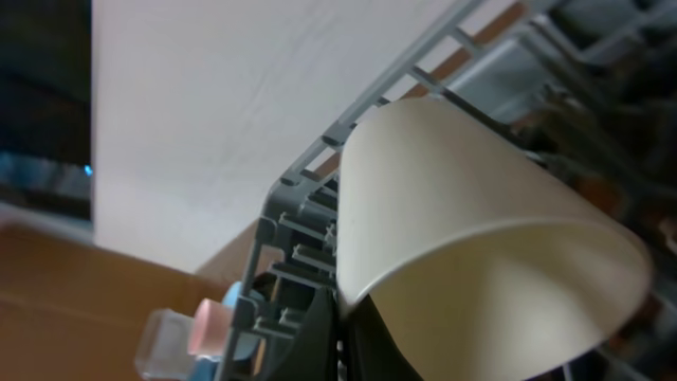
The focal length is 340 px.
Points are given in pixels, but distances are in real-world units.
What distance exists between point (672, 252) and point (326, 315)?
0.559 ft

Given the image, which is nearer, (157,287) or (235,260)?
(235,260)

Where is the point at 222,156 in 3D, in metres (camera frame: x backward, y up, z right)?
(-0.616, 0.059, -0.202)

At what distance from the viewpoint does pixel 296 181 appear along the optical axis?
397 millimetres

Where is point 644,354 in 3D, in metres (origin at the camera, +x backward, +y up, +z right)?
(-0.149, -0.072, 0.135)

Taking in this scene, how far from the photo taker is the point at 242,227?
86.2cm

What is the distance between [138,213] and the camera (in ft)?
2.95

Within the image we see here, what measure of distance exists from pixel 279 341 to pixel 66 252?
4.002ft

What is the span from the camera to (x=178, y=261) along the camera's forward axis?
1207mm

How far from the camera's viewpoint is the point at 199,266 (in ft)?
3.99

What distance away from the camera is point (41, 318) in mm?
1096

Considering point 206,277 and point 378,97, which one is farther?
point 206,277

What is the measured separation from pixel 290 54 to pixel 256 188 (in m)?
0.34

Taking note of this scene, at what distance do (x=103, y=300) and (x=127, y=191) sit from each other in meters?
0.63

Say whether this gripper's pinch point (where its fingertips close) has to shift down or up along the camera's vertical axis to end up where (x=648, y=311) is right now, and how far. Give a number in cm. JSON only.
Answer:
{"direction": "down", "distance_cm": 2.0}

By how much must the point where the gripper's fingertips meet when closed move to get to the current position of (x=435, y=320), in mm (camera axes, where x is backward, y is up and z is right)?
(-35, -15, 38)

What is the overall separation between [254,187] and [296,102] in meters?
0.27

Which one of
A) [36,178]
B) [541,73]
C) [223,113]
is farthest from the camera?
[36,178]

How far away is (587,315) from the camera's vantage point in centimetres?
10.8

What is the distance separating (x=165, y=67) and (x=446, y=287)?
1.550ft

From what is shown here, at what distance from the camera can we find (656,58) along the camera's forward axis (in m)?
0.18

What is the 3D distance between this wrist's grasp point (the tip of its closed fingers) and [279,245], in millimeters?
313

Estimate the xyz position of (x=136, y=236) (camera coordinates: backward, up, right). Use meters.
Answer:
(-1.052, -0.147, -0.612)

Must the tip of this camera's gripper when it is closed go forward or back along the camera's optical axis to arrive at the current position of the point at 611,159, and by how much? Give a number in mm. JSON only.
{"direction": "forward", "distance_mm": 84}

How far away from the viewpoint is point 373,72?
41.7 centimetres

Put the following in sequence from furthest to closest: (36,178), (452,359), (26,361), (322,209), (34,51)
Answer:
(26,361), (36,178), (34,51), (322,209), (452,359)

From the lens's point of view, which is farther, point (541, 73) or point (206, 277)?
point (206, 277)
